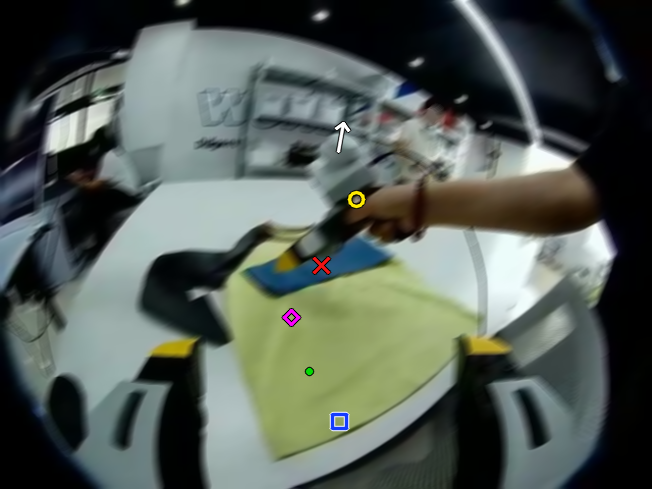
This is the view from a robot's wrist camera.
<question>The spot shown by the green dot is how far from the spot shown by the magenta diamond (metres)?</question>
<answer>0.084 m.</answer>
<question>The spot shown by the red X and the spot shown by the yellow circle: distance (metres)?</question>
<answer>0.174 m.</answer>
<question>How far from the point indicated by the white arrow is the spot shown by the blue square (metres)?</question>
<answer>3.407 m.</answer>
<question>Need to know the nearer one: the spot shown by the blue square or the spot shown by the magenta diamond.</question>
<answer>The spot shown by the blue square.</answer>
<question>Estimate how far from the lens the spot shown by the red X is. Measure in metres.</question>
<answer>0.398 m.</answer>
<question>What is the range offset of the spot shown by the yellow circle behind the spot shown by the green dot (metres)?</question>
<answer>0.059 m.</answer>
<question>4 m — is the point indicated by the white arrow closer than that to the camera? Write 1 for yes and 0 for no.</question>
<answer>1</answer>
